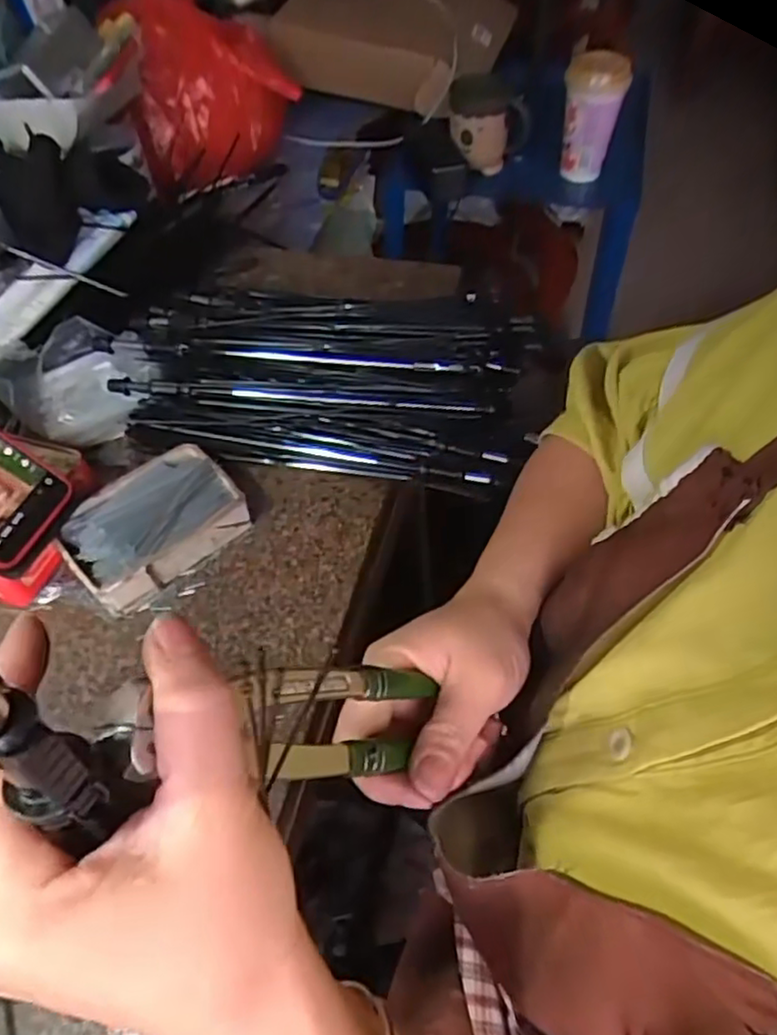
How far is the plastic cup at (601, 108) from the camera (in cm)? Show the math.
Edge pixels: (608, 50), (563, 178)
Actual span ≈ 18.0 cm
Span in pixels = √((608 − 563)² + (178 − 50)²) = 136 px
Focal length ≈ 670 px
Distance from the camera = focal length × actual span ÷ span in pixels = 670 × 18.0 ÷ 136 = 88.7 cm
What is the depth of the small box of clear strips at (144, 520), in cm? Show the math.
Edge pixels: (80, 581), (223, 470)
Actual span ≈ 13.9 cm
Span in pixels = √((223 − 80)² + (581 − 470)²) = 181 px
Distance from the camera = focal length × actual span ÷ span in pixels = 670 × 13.9 ÷ 181 = 51.5 cm
